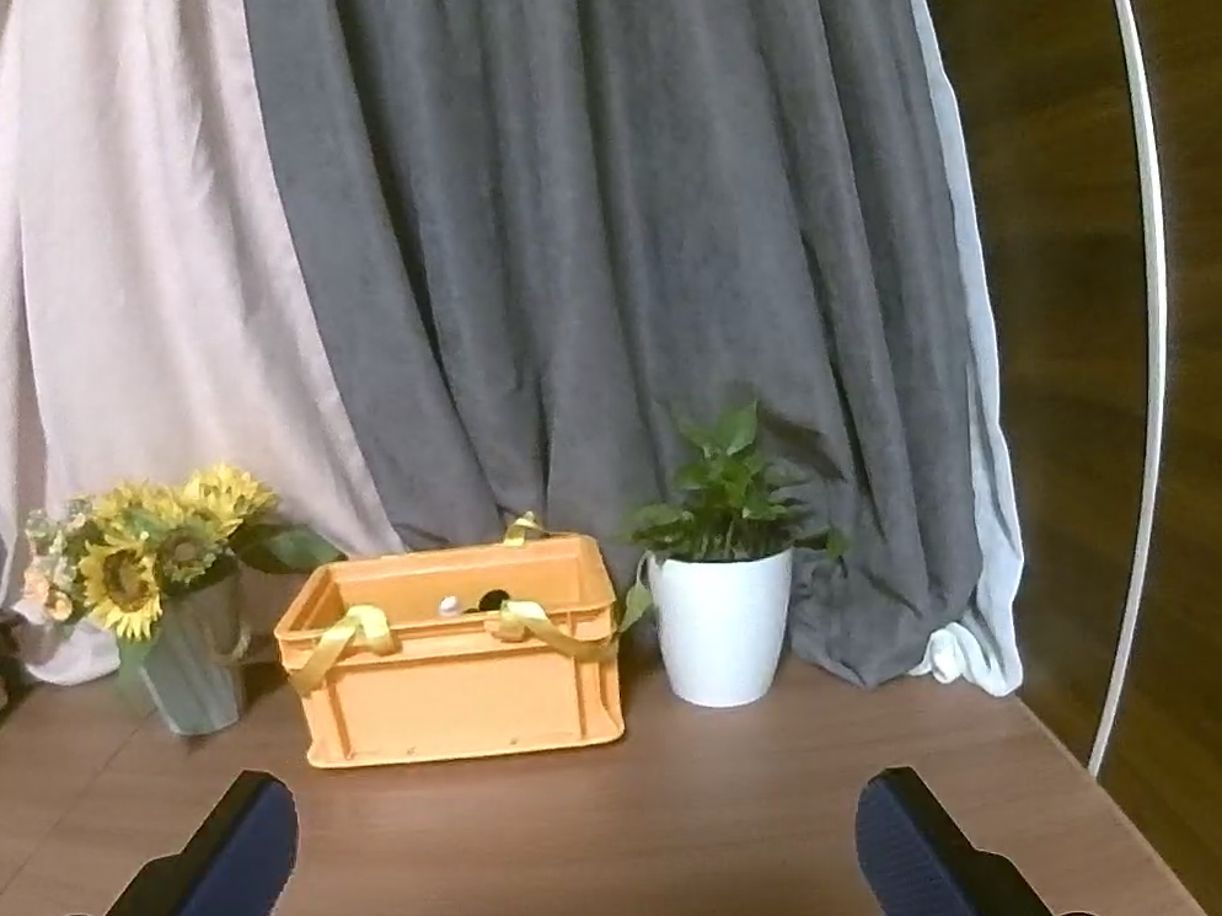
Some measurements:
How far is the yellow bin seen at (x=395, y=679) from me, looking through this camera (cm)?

Looking through the camera, the yellow bin seen at (x=395, y=679) is about 61.3cm away.

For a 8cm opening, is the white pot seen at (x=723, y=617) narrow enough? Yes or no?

No

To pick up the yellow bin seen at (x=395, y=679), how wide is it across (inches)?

Edge to edge, the yellow bin seen at (x=395, y=679) spans 10.8in.

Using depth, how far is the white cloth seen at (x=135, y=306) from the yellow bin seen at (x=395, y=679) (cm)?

The 3D distance between the white cloth seen at (x=135, y=306) and the yellow bin seen at (x=395, y=679) comes to 50.3cm.

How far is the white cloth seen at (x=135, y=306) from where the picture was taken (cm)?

From the lens, the white cloth seen at (x=135, y=306) is about 68.8cm away.

